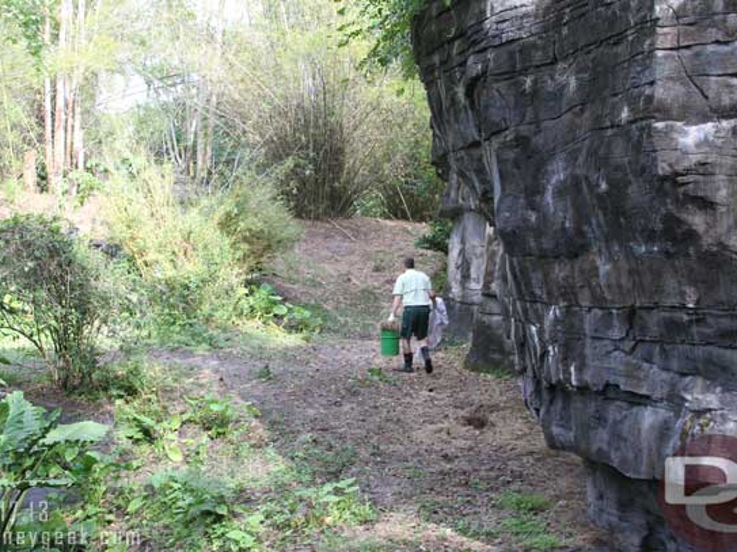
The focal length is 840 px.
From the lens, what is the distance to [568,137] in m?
5.15

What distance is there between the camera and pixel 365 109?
21.9 metres

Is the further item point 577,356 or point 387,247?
point 387,247

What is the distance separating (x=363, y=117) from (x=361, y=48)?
1.90 m

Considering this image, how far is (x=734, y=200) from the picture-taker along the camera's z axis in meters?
4.17

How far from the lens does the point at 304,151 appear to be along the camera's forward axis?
21601mm

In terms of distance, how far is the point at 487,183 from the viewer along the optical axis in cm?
691

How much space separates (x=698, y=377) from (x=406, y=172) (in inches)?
754

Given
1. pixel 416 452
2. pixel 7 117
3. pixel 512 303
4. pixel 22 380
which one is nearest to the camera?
pixel 512 303

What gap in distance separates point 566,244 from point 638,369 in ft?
2.96

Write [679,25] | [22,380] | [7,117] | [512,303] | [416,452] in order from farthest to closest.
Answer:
[7,117] > [22,380] > [416,452] > [512,303] > [679,25]

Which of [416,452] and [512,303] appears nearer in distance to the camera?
[512,303]

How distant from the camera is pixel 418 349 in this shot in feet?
42.6

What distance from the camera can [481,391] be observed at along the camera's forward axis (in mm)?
10190

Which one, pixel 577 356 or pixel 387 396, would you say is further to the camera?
pixel 387 396

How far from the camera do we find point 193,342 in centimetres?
1242

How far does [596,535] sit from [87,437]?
3999mm

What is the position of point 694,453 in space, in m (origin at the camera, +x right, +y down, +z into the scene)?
(1.73, 0.94, 4.43)

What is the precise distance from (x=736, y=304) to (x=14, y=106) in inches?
738

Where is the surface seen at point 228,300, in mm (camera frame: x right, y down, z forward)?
(-2382, 416, 14260)

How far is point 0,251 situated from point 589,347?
6.19 meters

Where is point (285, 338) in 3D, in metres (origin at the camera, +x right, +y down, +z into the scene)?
(-1.37, 1.03, 13.86)

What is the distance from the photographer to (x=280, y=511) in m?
6.64
